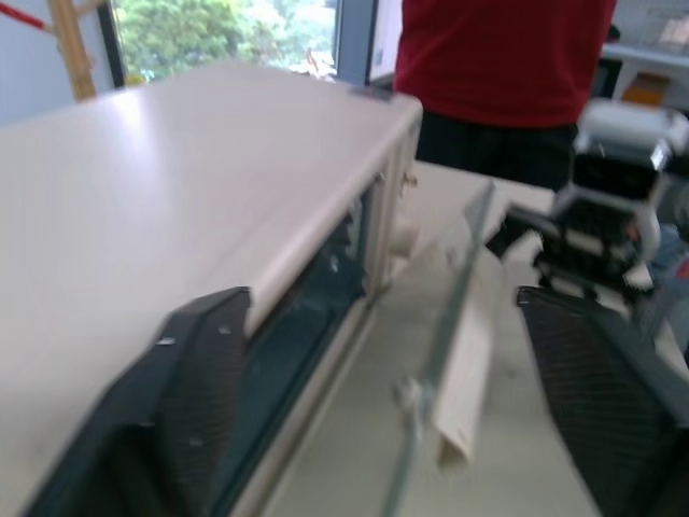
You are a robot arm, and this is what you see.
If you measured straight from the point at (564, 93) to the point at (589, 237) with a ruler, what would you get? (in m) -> Best guess: 0.685 metres.
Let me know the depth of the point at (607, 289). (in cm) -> Around 25.0 centimetres.
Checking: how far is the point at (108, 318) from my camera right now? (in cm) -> The depth is 12.8 centimetres.
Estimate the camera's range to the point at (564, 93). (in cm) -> I'd say 79.0 centimetres.
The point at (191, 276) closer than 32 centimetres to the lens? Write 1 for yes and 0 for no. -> 1
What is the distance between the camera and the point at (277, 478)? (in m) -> I'd say 0.264 metres.
